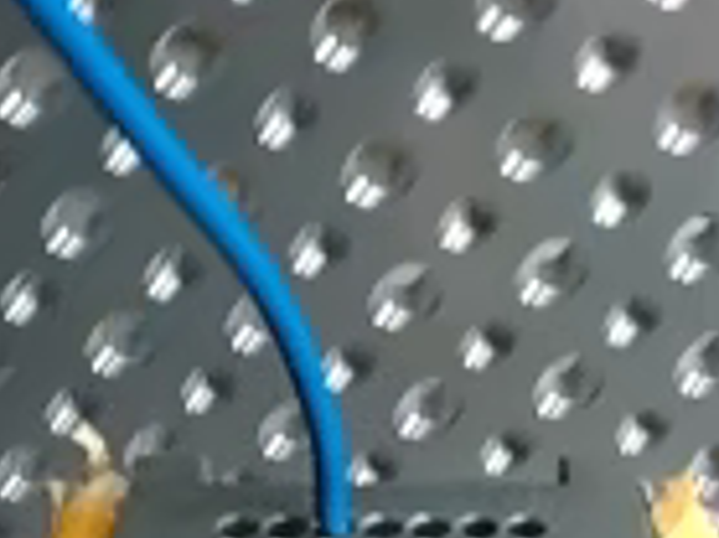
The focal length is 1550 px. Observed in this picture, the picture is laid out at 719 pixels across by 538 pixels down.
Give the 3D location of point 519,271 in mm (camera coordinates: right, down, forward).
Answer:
(22, 0, 211)

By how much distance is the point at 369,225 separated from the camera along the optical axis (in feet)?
0.676

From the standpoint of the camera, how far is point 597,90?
196mm

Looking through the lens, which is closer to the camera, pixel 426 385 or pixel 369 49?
pixel 369 49

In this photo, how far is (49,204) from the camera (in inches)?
8.02

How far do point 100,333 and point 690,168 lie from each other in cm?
8.3

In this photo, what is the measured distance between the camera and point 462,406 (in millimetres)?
224

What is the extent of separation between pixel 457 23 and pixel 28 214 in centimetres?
6.2

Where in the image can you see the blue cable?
(100, 75)

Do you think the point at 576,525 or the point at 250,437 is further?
the point at 250,437

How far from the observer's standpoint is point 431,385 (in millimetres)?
222

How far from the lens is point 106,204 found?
0.204 metres

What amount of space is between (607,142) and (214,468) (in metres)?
0.076

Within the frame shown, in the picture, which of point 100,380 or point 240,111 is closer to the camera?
point 240,111

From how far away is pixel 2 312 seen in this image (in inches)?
8.40

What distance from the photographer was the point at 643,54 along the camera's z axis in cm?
19.3

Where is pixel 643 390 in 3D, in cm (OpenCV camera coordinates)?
(4.1, 1.7, 22.3)

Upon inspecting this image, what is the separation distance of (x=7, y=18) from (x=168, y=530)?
0.094 m
